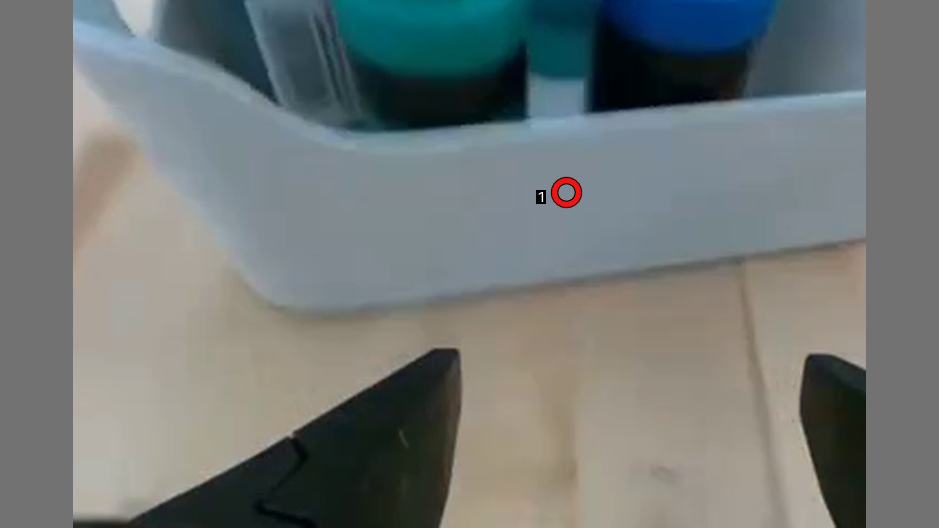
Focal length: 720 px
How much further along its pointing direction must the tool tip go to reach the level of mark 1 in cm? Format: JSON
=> {"answer_cm": 4.0}
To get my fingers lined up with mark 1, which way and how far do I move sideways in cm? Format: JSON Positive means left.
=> {"left_cm": 1.0}
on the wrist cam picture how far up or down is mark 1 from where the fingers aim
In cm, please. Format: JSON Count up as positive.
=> {"up_cm": 1.9}
